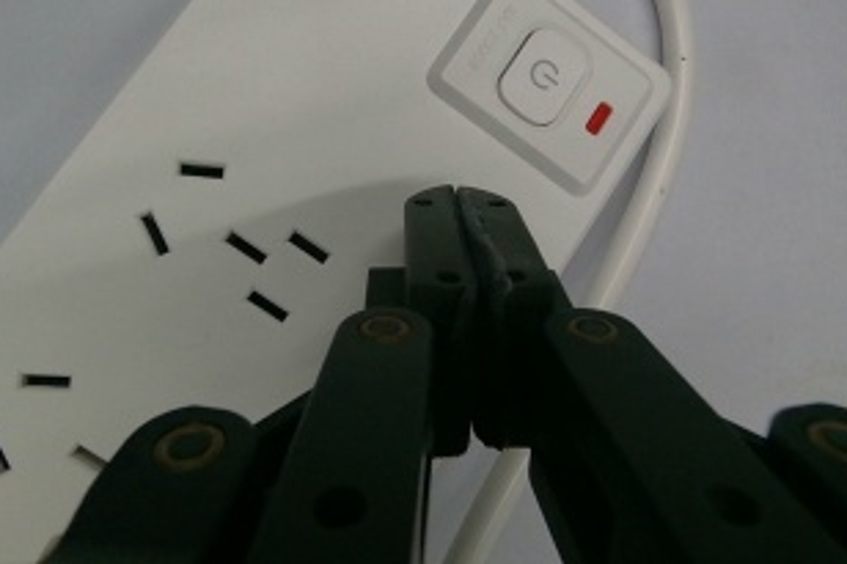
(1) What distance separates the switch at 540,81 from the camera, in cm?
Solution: 11
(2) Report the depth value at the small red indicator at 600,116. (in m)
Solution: 0.12
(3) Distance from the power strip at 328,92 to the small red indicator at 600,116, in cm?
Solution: 5
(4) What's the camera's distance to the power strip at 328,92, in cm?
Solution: 11
